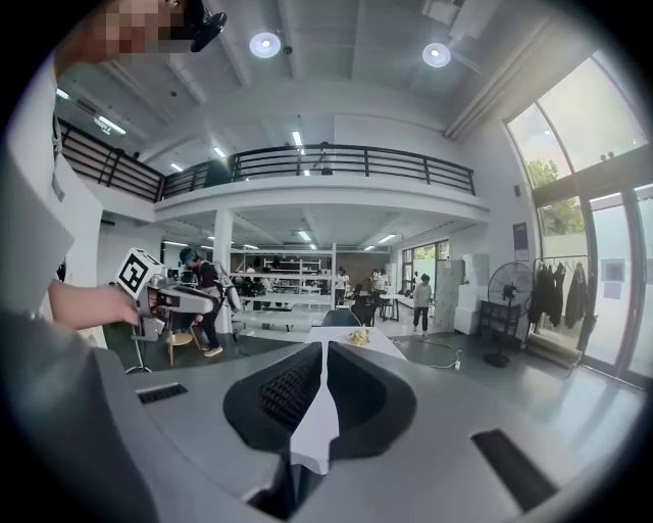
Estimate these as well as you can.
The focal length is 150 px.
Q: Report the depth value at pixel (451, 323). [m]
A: It's roughly 3.11 m from the lens.
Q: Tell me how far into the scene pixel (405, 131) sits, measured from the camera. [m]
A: Approximately 2.86 m.
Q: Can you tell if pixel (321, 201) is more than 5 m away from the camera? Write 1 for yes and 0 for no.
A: 0
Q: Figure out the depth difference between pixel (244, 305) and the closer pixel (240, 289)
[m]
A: About 0.52 m further away.
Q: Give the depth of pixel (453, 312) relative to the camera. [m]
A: The depth is 3.10 m.
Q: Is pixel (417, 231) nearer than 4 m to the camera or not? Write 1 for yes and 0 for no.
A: 0
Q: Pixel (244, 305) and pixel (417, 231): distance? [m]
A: Close to 5.87 m.
